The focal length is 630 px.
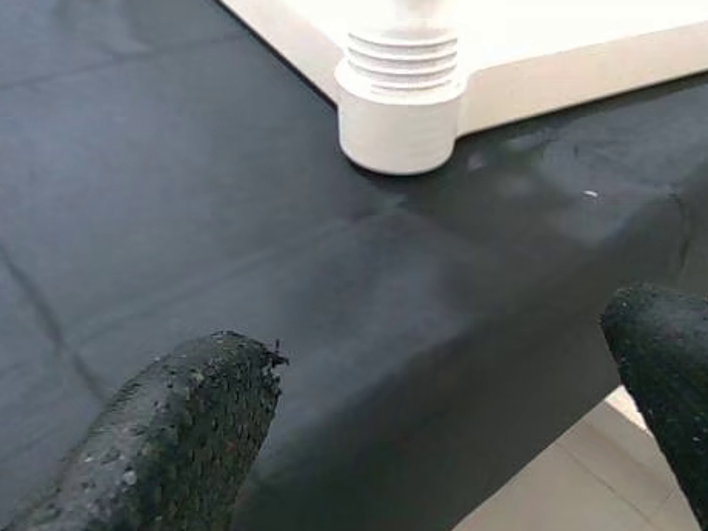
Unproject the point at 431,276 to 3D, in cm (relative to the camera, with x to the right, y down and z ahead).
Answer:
(2.9, 0.4, 23.0)

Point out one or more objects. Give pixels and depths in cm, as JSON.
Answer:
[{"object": "ribbed leg socket", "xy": [400, 91], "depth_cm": 25.8}]

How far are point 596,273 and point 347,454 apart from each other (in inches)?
5.12

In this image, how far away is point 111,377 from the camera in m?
0.19

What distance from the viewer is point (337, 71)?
0.26 meters

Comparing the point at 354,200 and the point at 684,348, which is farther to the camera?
the point at 354,200

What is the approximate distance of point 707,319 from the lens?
0.257 feet

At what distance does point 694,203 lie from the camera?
0.28 metres

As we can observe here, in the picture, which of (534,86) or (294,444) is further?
(534,86)

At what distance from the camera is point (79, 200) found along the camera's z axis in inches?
9.83

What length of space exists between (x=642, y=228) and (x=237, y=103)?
197mm

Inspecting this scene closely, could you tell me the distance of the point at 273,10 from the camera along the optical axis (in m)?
0.35

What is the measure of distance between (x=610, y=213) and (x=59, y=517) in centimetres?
25.0

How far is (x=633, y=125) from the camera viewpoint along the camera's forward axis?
317 mm

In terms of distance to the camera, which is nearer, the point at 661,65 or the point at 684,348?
the point at 684,348

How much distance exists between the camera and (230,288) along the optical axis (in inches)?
8.63

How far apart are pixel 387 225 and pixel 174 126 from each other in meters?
0.11

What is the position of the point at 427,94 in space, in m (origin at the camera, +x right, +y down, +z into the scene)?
(0.031, -0.070, 0.261)
